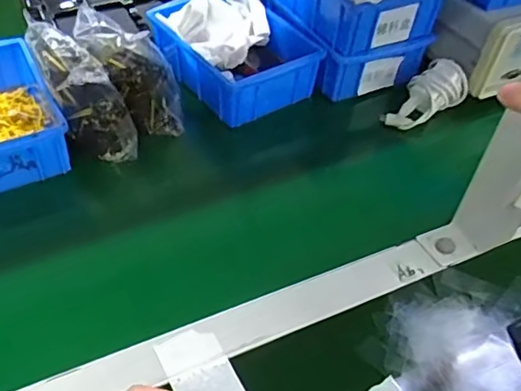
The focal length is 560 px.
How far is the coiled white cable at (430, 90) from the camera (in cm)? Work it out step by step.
Edge pixels: (384, 125), (458, 64)
True size ≈ 11.3 cm
Size in the image = √((458 - 384)² + (125 - 64)²) = 96 px
Depth = focal length × true size / size in the image = 560 × 11.3 / 96 = 65.9 cm
